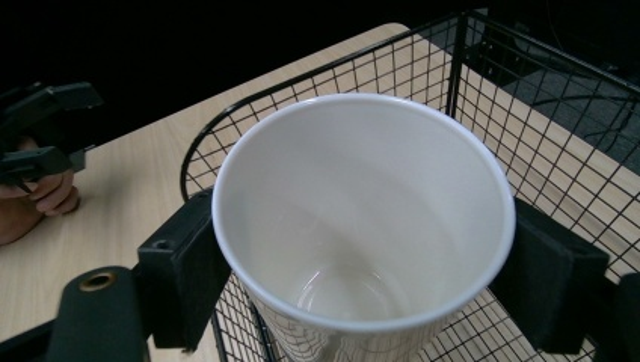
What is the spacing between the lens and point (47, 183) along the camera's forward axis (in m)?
0.341

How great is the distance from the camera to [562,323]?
65 mm

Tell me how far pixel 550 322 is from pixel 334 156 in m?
0.066

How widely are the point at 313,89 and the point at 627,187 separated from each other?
345 mm

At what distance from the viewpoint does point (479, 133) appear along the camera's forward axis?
1.123ft

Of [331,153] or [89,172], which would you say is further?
[89,172]

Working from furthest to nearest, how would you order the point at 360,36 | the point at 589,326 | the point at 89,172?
1. the point at 360,36
2. the point at 89,172
3. the point at 589,326

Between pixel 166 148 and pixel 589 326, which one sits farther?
pixel 166 148

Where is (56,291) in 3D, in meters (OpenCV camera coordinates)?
(-0.260, 0.110, 0.322)

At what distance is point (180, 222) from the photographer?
73mm

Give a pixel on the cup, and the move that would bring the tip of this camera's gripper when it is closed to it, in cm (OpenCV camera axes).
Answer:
(363, 227), offset (0.9, 1.2, 2.1)

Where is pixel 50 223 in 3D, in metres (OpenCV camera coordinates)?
(-0.317, 0.051, 0.384)

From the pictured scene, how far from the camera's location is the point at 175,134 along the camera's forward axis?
0.446 meters

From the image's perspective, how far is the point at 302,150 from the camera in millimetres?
97

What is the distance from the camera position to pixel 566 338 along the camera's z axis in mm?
66

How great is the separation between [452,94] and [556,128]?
0.540ft

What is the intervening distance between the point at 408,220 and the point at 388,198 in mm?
11

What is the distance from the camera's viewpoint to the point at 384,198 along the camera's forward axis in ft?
0.380
